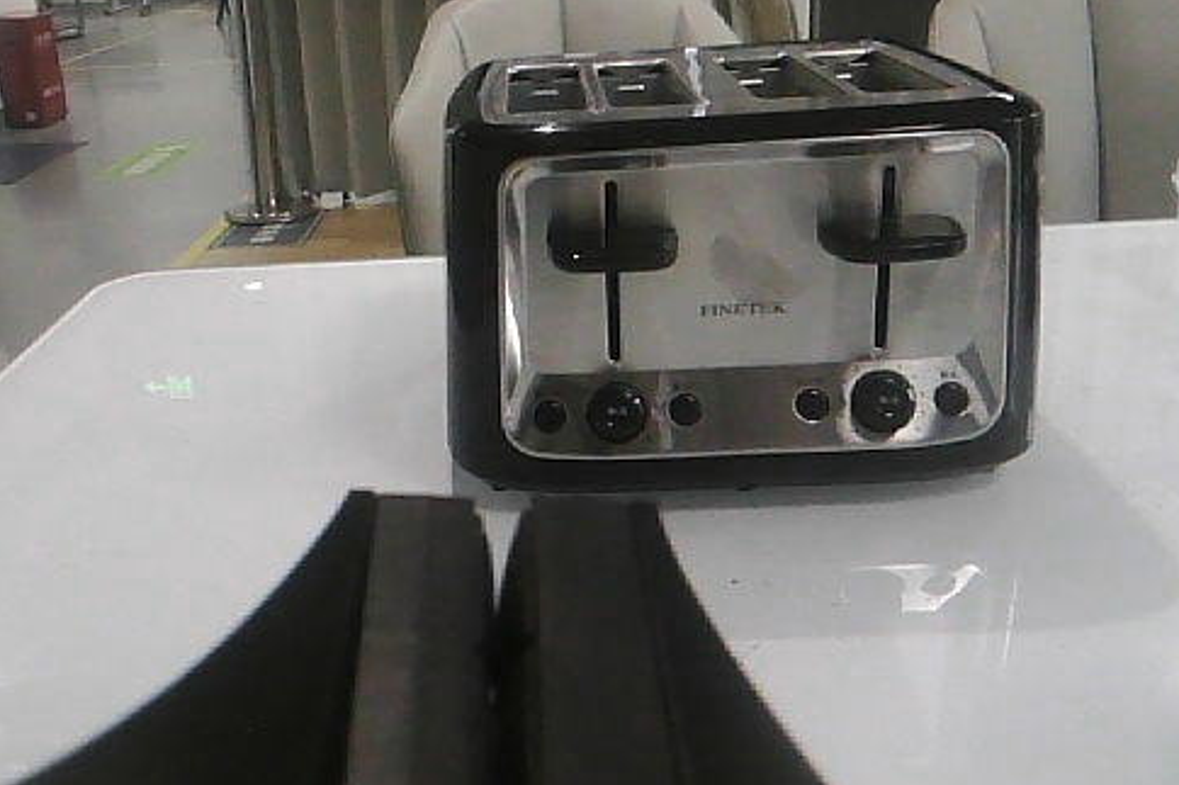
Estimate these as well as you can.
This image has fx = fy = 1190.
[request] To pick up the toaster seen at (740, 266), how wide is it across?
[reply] Maybe 24.9 cm.
